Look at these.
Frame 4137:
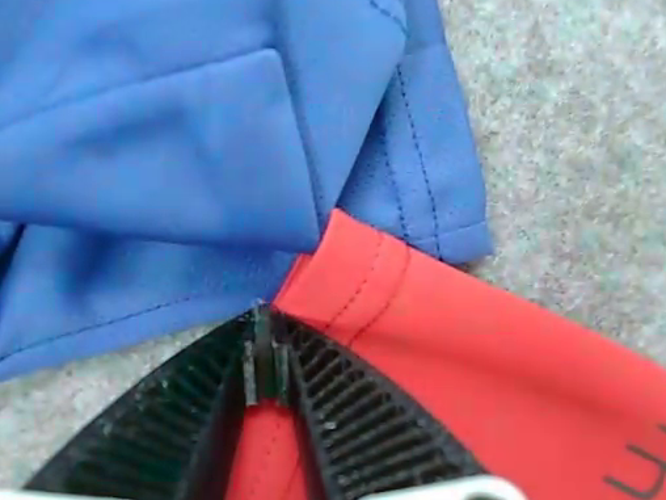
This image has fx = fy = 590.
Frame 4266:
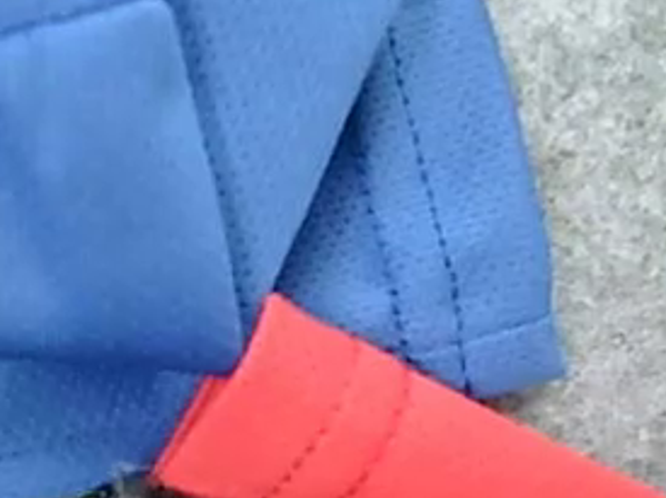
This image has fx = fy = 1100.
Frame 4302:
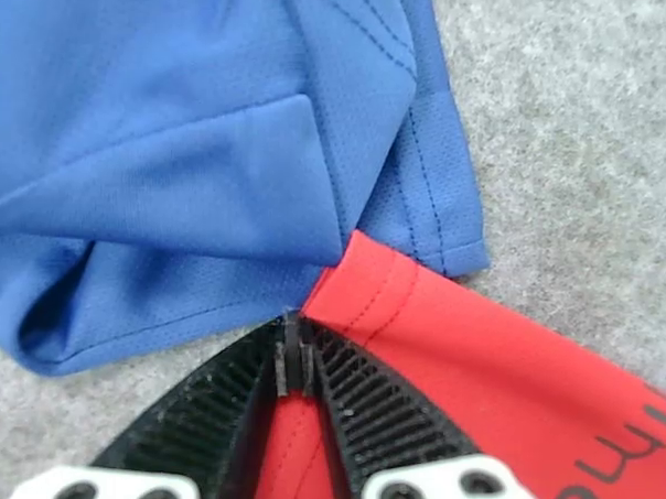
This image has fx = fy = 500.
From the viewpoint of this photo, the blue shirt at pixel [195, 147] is 95 mm away.
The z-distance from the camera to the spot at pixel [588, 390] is 113 mm.
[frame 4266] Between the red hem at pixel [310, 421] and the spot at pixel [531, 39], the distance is 58 mm.
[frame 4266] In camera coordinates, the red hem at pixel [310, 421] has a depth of 113 mm.
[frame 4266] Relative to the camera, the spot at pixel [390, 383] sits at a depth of 114 mm.
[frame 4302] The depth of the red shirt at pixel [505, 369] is 114 mm.
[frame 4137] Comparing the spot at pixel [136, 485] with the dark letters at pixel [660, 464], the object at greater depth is the dark letters at pixel [660, 464].
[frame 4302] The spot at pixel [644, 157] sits 140 mm from the camera.
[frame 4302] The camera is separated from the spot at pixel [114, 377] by 122 mm.
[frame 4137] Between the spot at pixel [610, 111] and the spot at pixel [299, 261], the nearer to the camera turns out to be the spot at pixel [299, 261].
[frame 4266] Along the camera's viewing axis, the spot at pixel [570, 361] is 137 mm out.
